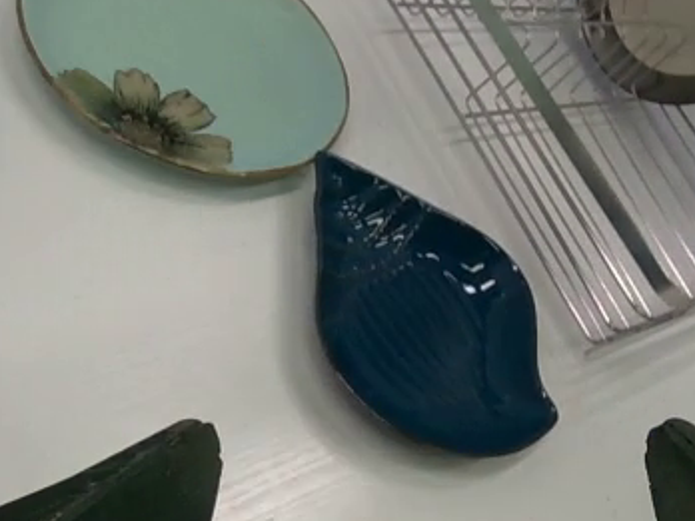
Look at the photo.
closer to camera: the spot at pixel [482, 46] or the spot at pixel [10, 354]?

the spot at pixel [10, 354]

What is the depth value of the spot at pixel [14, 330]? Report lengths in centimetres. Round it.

approx. 39 centimeters

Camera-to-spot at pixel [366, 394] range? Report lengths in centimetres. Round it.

approx. 41 centimeters

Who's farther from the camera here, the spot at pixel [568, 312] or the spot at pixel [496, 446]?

the spot at pixel [568, 312]

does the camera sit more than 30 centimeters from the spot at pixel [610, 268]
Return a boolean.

true

